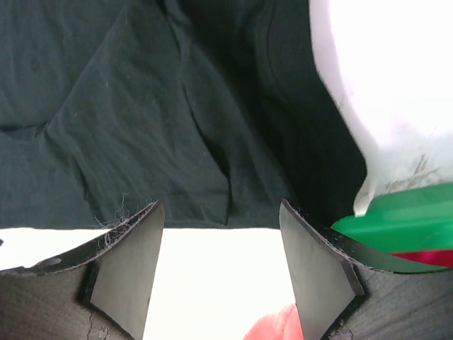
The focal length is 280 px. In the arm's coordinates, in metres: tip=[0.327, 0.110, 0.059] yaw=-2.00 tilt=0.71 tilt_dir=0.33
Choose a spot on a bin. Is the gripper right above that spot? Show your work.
Bin: pixel (403, 223)
Spot straight below the gripper: (256, 180)
Offset right in the picture ≈ 0.083 m
Offset up in the picture ≈ 0.011 m, ignoring height (the point only appears below the landing spot because of the viewpoint)
Picture right, in the arm's axes = (cos(yaw), sin(yaw)) = (cos(-2.00), sin(-2.00)) = (-0.416, -0.909)
Picture up, in the arm's axes = (-sin(yaw), cos(yaw)) = (0.909, -0.416)
Move = offset right · picture right + offset up · picture up = 0.083 · (-0.416, -0.909) + 0.011 · (0.909, -0.416) = (-0.025, -0.080) m
Target = tip + move = (0.327, 0.110) + (-0.025, -0.080) = (0.302, 0.030) m
Length of the move = √((-0.025)² + (-0.080)²) = 0.084 m
Lined up (within 0.02 m)? 0.084 ≥ 0.02, so no
